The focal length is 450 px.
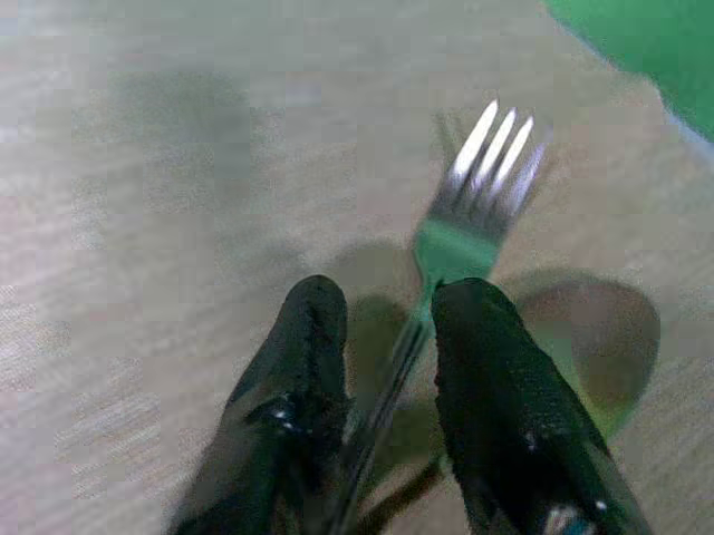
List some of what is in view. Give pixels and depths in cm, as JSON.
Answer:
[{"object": "fork", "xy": [479, 167], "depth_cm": 15.2}, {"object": "spoon bowl", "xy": [591, 333], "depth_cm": 12.7}]

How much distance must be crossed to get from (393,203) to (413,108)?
45mm

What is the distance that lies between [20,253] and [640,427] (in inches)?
6.64

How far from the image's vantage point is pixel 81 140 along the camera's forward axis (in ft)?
0.464

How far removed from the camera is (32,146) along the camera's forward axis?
13.8cm

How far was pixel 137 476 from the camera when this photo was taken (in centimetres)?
9.9

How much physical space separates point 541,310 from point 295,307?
0.076m

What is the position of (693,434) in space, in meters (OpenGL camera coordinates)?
(0.086, -0.044, -0.116)

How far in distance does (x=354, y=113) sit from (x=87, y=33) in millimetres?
103

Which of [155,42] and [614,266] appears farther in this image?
[155,42]

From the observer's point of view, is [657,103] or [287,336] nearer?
[287,336]

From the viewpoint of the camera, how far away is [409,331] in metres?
0.121

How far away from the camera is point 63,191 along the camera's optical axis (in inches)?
5.19

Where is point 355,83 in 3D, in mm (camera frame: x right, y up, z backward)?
(-1, 68, -170)

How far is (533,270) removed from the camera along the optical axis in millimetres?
135

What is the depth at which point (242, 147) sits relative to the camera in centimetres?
14.8

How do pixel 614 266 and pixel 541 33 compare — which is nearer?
pixel 614 266

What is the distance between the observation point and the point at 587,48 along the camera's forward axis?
0.647 feet
